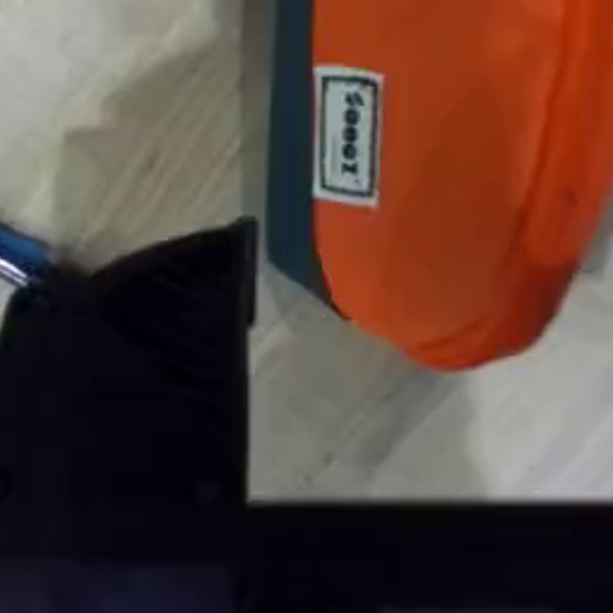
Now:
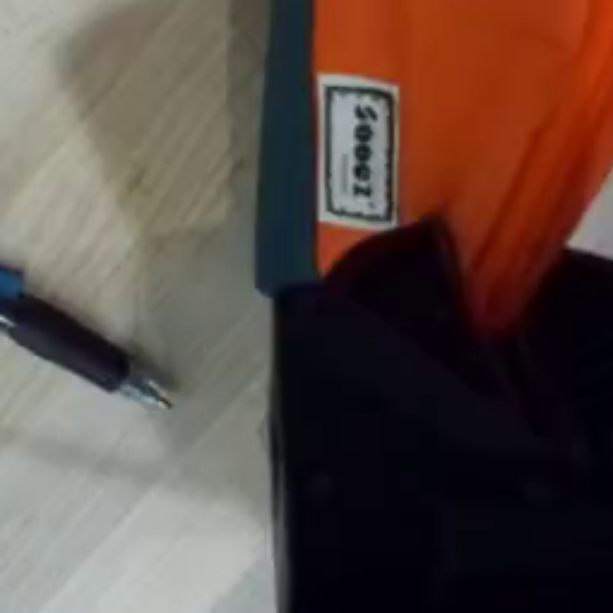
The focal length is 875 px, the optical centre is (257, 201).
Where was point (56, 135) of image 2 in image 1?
[81, 121]
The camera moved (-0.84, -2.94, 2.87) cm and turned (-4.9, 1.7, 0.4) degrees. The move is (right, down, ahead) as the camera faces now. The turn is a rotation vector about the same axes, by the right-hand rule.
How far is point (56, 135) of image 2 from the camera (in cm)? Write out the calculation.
Same point in image 1: (81, 121)
Lens distortion: small
With the camera's turn undone = (81, 121) rotated by (4.9, -1.7, -0.4) degrees = (51, 45)
Shift in y = 45 − 135 = -90 px
Pixels from centre = 45 − 201 = -156 px
Depth = (focal length × move down − pixels from centre × move ahead) ÷ shift = (875 × (-2.94) − (-156) × 2.87) ÷ (-90) = (-2572.5 − (-447.72)) ÷ (-90) = -2124.78 ÷ (-90) = 23.6 cm
